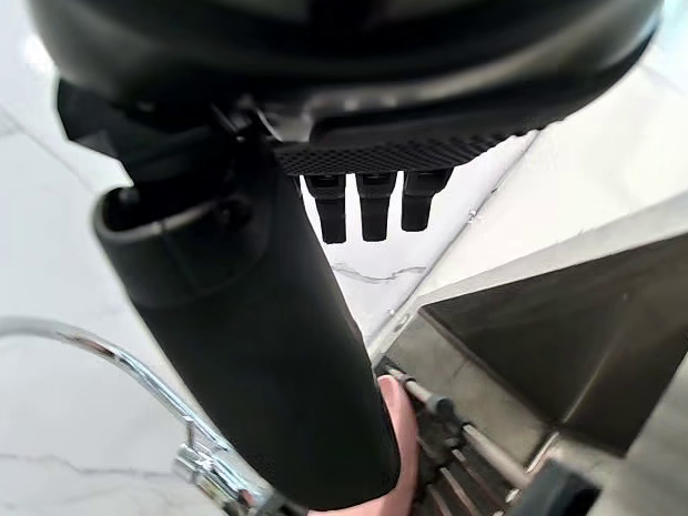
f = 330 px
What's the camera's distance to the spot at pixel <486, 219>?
Maybe 558 mm.
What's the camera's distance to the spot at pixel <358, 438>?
Maybe 75 mm.
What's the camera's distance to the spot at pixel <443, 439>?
Maybe 218 mm.
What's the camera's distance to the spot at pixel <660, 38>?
Maybe 448 mm.
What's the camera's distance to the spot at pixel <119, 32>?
Maybe 41 mm.
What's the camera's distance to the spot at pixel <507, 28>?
Maybe 40 mm.
